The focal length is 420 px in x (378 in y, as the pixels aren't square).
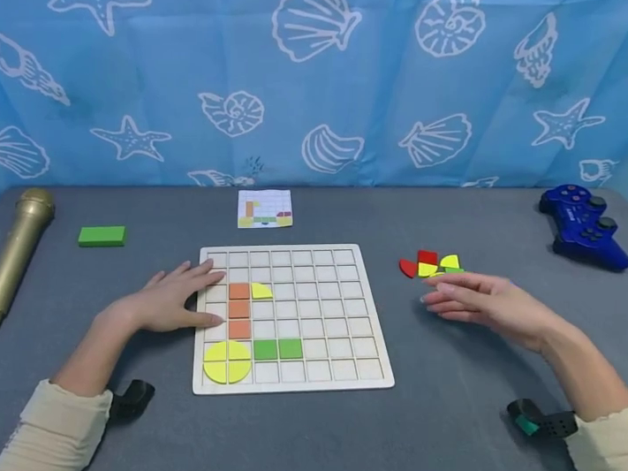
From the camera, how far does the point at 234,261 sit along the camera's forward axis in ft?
1.855

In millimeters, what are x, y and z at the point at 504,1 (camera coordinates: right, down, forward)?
(200, -276, 483)

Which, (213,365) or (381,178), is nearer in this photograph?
(213,365)

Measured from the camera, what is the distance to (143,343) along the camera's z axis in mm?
471

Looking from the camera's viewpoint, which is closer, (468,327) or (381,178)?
(468,327)

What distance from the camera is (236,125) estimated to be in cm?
58.0

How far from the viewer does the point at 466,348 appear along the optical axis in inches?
19.95

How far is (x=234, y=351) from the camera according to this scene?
47.6 cm

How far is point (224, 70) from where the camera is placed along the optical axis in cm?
51.1

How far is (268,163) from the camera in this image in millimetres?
650

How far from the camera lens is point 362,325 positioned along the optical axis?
0.518m

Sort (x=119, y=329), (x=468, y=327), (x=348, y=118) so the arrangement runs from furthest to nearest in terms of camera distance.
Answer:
(x=348, y=118), (x=468, y=327), (x=119, y=329)

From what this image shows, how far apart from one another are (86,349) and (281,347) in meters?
0.211

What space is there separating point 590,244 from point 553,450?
30.5 centimetres

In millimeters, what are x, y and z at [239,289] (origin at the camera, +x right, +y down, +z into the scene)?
(-98, 78, 535)

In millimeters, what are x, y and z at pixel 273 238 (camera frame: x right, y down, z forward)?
(-59, 5, 606)

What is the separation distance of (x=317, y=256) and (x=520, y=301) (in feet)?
0.817

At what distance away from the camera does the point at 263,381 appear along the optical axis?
0.457m

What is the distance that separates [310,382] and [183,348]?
153mm

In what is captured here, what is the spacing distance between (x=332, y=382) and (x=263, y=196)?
33.3 cm

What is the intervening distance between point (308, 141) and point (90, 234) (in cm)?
34.6

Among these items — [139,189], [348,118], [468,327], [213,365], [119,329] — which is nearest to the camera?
[119,329]

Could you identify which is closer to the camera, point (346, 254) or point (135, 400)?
point (135, 400)
